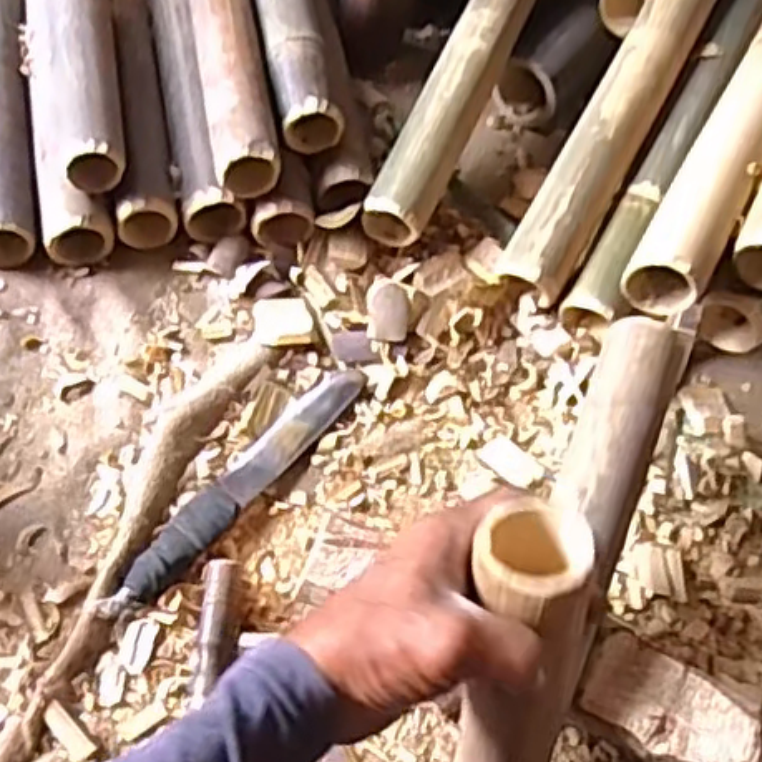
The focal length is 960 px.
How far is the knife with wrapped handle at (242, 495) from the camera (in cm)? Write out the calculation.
Edge pixels: (354, 369), (107, 618)
True span: about 27.0 cm
Span in the image = sqrt((354 - 107)^2 + (618 - 369)^2) = 351 px
Depth = focal length * true span / span in the image = 960 * 27.0 / 351 = 73.8 cm
